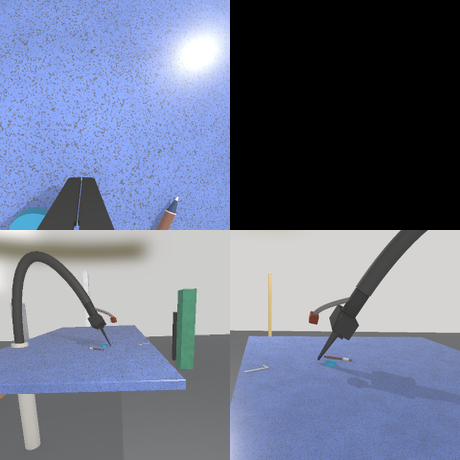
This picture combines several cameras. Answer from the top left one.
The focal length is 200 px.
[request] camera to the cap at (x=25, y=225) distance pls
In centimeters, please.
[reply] 9.4
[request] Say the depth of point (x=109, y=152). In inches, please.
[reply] 5.0
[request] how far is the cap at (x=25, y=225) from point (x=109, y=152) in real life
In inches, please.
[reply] 2.7
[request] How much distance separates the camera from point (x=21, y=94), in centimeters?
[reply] 11.6
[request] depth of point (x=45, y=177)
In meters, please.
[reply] 0.113
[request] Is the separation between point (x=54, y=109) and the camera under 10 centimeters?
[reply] no
